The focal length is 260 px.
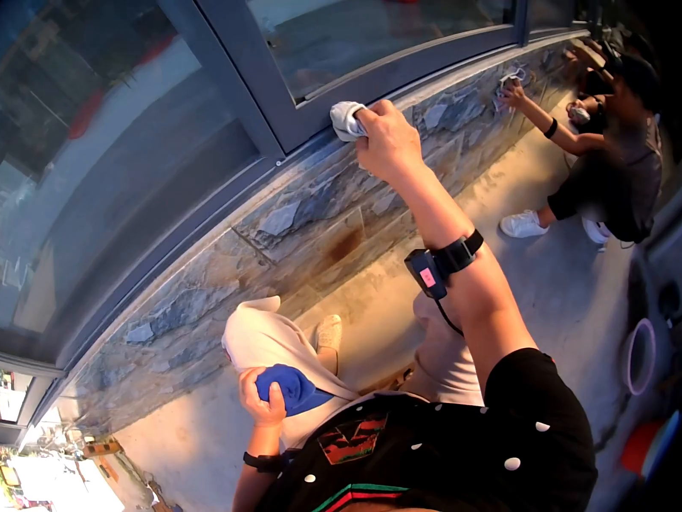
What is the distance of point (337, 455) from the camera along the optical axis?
0.25 metres

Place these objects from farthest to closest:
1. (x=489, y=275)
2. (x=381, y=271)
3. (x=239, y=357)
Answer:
(x=381, y=271)
(x=239, y=357)
(x=489, y=275)

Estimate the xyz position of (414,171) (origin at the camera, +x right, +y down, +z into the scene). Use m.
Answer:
(0.095, -0.106, 0.313)

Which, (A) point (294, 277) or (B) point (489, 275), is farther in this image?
(A) point (294, 277)

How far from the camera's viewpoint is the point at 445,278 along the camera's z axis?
12.94 inches

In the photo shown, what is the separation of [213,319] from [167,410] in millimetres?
801

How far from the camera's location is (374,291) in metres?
0.91

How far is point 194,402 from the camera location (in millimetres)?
858

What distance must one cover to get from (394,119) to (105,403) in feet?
3.79

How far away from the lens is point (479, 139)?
733 millimetres

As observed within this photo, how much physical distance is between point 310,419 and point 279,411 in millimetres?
71

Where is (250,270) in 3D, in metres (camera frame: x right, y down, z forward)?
(-0.183, 0.029, 0.512)

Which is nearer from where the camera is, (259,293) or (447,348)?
(447,348)

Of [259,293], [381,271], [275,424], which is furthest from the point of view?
[381,271]

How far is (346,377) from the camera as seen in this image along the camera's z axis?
0.85 metres

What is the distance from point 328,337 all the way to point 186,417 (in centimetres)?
75.5

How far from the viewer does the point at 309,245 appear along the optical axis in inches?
23.10

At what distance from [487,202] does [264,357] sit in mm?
1003

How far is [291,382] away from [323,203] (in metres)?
0.34

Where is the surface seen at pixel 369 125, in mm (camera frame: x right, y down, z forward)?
(41, -170, 314)

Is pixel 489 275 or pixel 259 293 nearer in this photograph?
pixel 489 275

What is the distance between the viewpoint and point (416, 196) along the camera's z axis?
0.32 m

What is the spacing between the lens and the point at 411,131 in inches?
12.67
